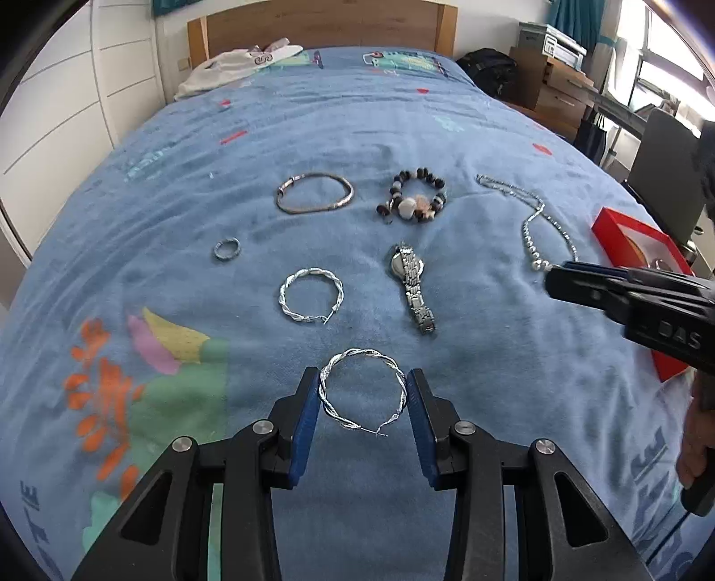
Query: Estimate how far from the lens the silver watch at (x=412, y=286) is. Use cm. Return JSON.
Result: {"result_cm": 17.6}
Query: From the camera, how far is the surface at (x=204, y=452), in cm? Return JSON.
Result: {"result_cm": 6.5}
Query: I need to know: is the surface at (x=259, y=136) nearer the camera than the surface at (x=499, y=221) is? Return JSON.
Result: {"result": false}
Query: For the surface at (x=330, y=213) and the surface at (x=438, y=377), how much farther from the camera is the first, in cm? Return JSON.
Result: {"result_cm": 6.8}
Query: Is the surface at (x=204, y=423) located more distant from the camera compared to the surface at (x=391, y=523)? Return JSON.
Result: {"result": true}
